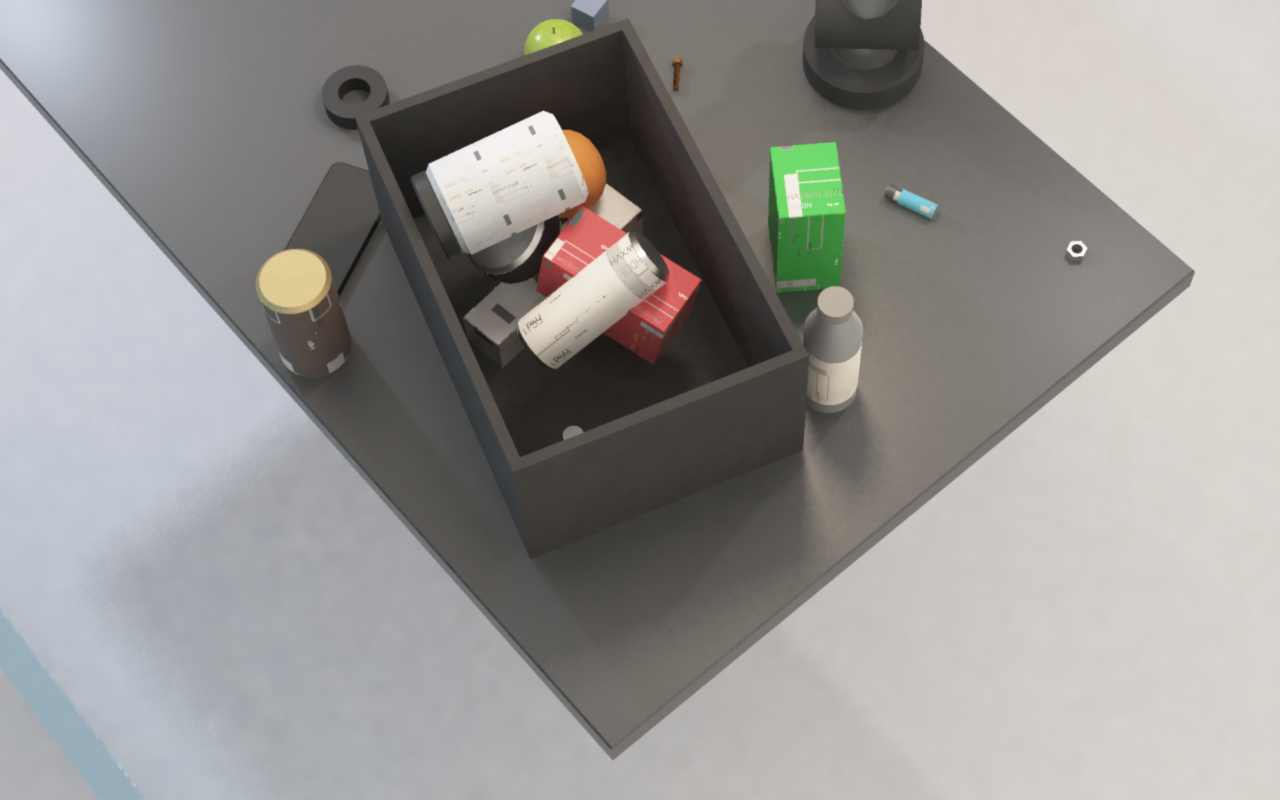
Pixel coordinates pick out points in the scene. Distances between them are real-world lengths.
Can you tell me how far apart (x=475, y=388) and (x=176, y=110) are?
549 millimetres

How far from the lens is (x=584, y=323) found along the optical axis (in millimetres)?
1832

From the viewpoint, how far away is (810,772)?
8.346 ft

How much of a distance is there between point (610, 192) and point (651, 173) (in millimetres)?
63

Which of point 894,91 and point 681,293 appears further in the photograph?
point 894,91

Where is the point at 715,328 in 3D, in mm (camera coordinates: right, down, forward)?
(69, -65, 1967)

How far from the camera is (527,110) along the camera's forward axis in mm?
1966

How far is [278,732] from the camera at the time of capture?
259.2 cm

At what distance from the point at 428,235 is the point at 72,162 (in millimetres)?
1152

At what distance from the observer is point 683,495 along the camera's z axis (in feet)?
6.186

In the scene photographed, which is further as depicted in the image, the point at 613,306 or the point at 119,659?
the point at 119,659

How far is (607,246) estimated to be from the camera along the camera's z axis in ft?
6.101

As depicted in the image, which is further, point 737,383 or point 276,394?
point 276,394

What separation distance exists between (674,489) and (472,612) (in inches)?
33.23

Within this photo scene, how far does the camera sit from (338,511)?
272.9 centimetres

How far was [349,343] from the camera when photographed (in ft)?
6.435

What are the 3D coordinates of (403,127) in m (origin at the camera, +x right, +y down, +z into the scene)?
(-0.210, -0.241, 1.913)
